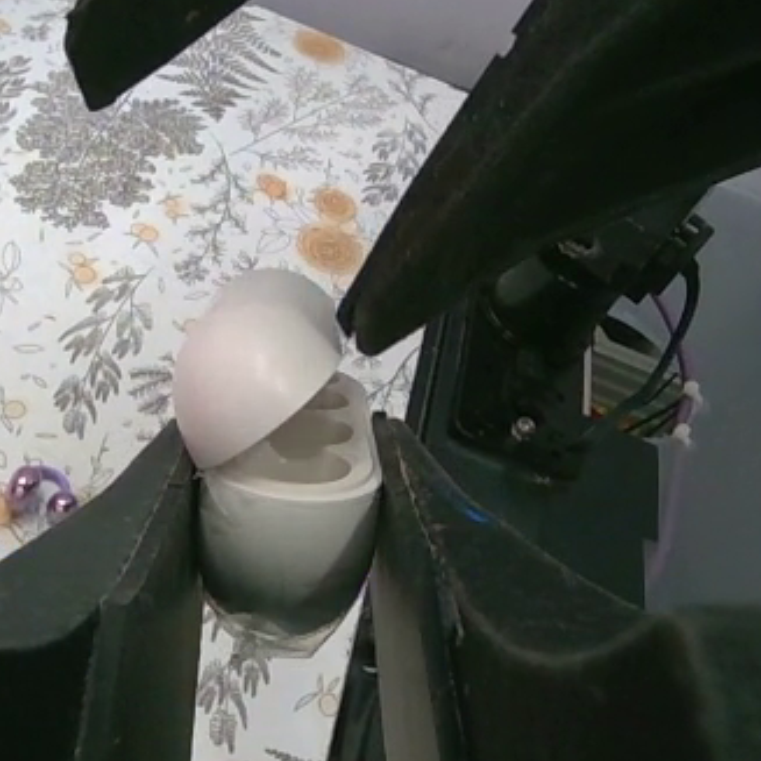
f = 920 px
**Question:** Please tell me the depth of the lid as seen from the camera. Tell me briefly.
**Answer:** Measured from the camera, the lid is 11.2 centimetres away.

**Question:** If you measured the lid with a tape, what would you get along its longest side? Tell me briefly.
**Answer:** Along its longest axis, the lid measures 2.7 centimetres.

